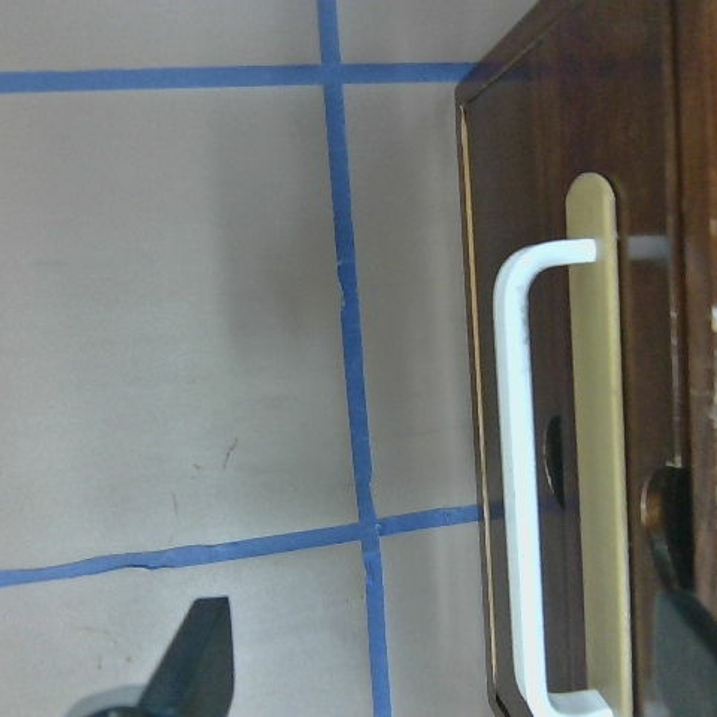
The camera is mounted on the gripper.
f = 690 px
Quick check: fingertips to the drawer @ <581, 372>, along the approach axis, how far in m? Number only.

0.089

For the hand to aim right at the drawer @ <581, 372>, up or down according to its camera?

up

I'm aiming for the drawer @ <581, 372>: left or right from here?

right

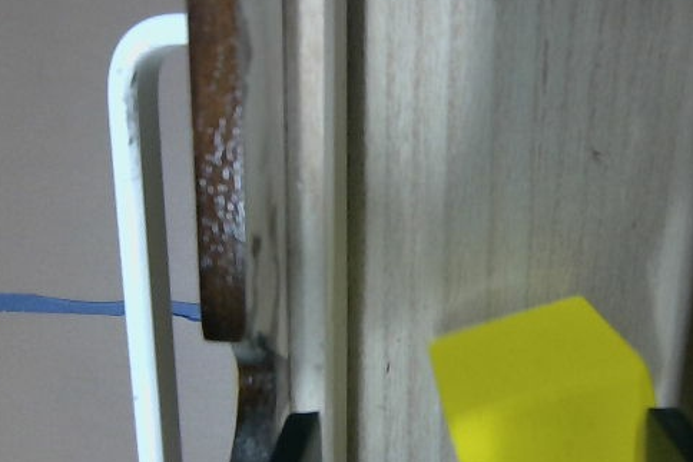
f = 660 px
Quick check: fingertips to the yellow block @ <540, 412>, along the approach axis, how far in m? Number only.

0.009

I'm aiming for the yellow block @ <540, 412>: left or right from here?

right

